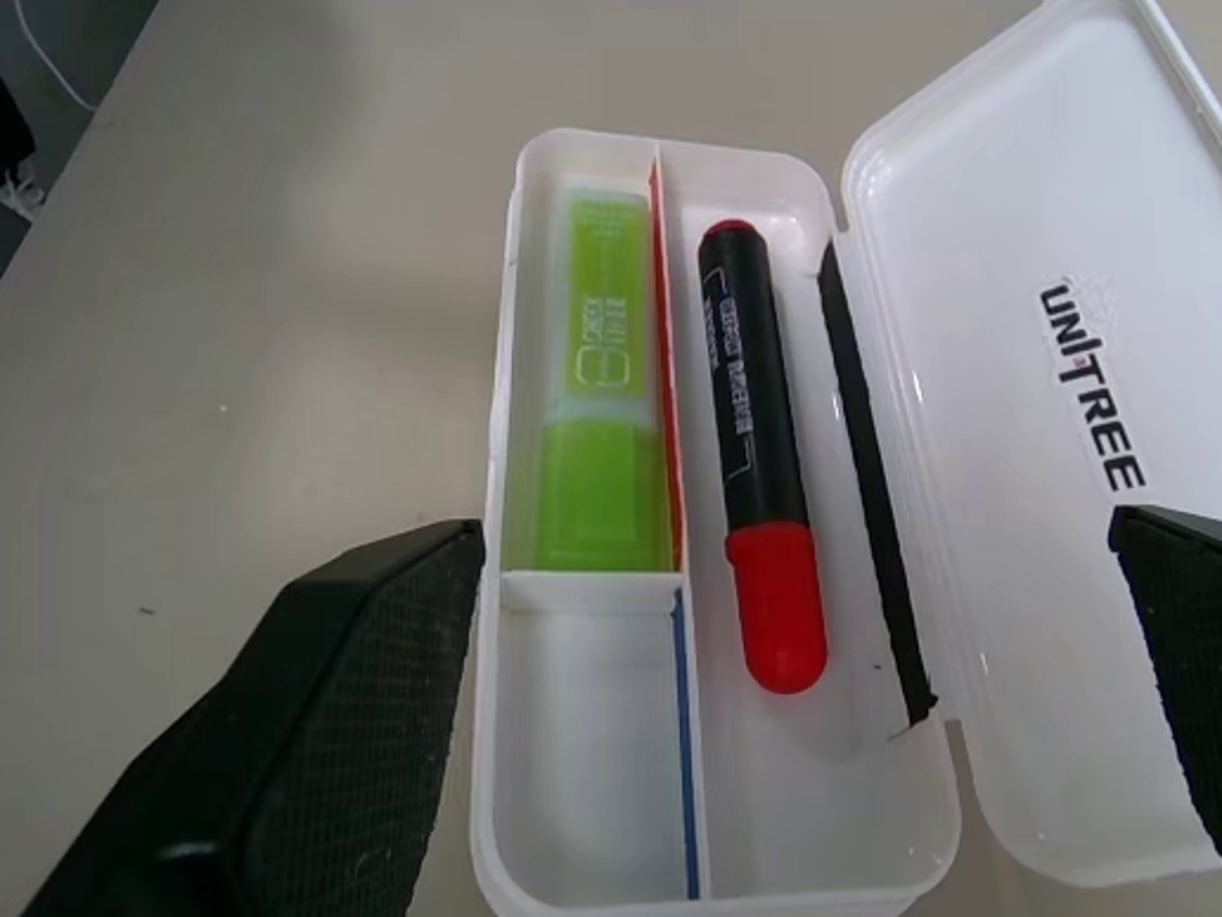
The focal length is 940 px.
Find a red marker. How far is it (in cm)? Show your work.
Pixel: (768, 546)
Endpoints: (721, 463), (796, 451)
Span in the image = √((796 − 721)² + (463 − 451)²) = 76 px
Physical span ≈ 1.7 cm
Depth = focal length × physical span / span in the image = 940 × 1.7 / 76 = 21.0 cm
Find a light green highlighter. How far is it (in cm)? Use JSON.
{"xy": [605, 505], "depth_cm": 20.0}
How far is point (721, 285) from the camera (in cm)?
24.2
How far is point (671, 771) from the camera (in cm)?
17.9
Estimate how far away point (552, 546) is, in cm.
19.5
